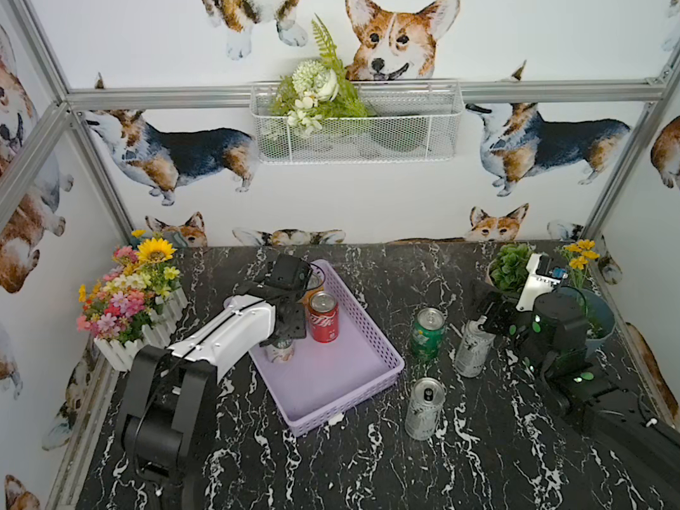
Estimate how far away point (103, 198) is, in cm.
109.5
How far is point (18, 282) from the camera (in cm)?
81.0
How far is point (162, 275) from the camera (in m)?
0.952
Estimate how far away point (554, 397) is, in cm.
61.0
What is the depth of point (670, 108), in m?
0.958
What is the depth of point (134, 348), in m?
0.928
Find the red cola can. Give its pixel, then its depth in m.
(324, 306), 0.975 m
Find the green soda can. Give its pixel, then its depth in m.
(427, 336), 0.955 m
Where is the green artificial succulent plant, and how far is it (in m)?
(510, 268), 0.998 m
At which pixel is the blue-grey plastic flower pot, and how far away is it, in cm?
(601, 318), 96.8 cm
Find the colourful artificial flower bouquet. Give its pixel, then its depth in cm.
(118, 307), 89.3 cm
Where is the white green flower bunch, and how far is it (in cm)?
(318, 90), 79.2 cm
